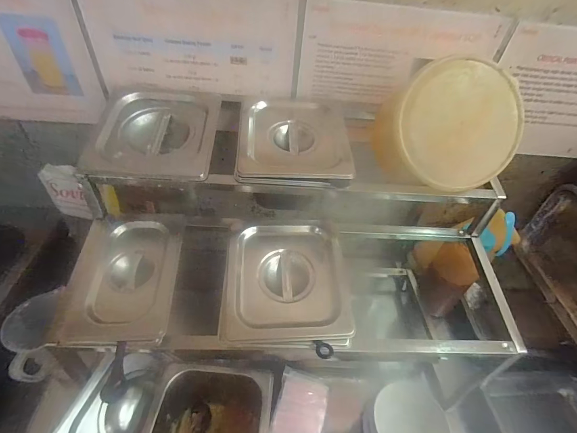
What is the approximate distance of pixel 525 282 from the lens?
0.676m

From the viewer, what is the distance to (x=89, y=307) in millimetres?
360

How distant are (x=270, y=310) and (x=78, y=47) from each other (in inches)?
18.59

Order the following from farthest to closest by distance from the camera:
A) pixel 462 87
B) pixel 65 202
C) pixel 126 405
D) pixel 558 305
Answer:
pixel 558 305 → pixel 65 202 → pixel 126 405 → pixel 462 87

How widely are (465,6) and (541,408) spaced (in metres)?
0.699

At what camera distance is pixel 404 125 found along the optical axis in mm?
390

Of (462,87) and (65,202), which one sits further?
(65,202)

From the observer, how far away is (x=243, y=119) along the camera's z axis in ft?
1.521

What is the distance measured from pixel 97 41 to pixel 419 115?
468 mm

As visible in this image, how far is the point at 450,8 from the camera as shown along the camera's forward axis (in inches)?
16.92

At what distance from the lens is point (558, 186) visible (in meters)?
0.642

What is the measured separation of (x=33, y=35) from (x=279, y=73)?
356 millimetres

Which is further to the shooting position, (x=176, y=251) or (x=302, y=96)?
(x=302, y=96)

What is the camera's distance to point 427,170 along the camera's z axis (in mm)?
402

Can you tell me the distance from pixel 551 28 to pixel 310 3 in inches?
13.95

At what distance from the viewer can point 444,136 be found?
399 millimetres

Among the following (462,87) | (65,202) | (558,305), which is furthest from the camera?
(558,305)

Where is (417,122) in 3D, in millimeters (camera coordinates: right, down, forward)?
(163, -120, 391)

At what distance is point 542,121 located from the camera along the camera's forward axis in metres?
0.547

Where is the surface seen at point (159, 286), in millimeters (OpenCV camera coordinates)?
(-162, 88, 387)

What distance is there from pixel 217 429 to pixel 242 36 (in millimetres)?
592

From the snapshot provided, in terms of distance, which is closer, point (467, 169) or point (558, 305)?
point (467, 169)

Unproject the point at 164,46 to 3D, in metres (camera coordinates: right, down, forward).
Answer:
(-0.185, -0.252, 0.457)
